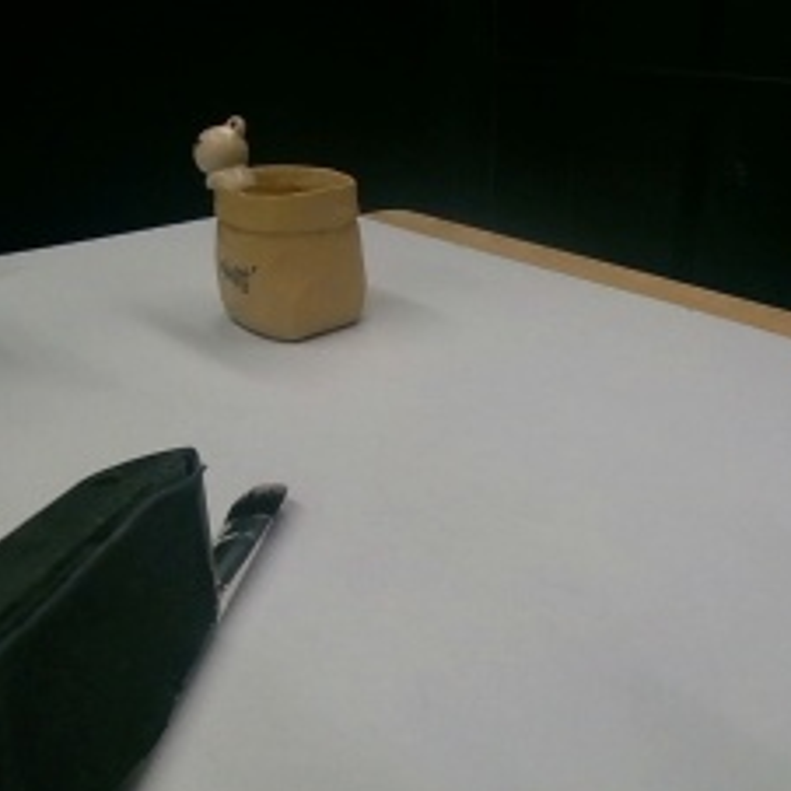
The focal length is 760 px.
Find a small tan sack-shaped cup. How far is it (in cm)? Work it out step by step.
Location: (288, 260)
Endpoints: (217, 255), (357, 248)
Span in pixels = √((357 - 217)² + (255 - 248)²) = 140 px
Physical span ≈ 7.2 cm
Depth = focal length × physical span / span in pixels = 760 × 7.2 / 140 = 39.1 cm
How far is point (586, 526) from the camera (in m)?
0.267
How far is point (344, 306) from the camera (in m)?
0.411
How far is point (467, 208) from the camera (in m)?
1.496
